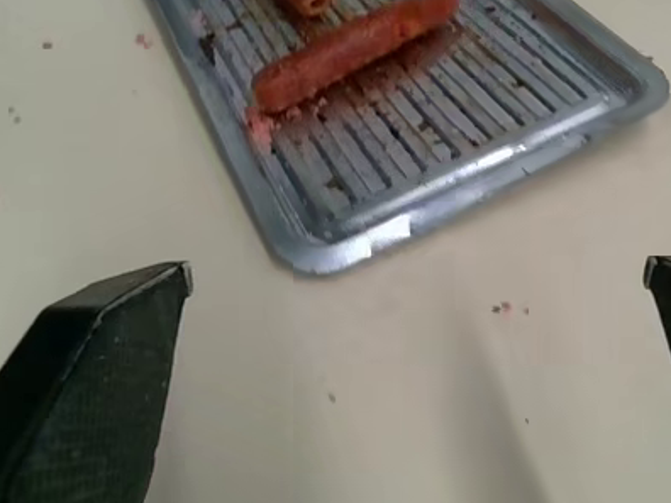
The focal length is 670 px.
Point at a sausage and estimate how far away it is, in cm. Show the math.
Position in the image: (361, 41)
Edges: (343, 24), (365, 64)
Span in the image = √((365 - 343)² + (64 - 24)²) = 46 px
True span ≈ 1.7 cm
Distance = focal length × true span / span in the image = 670 × 1.7 / 46 = 24.8 cm
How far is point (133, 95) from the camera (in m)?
0.267
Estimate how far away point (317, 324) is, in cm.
19.2
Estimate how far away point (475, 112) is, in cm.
24.1
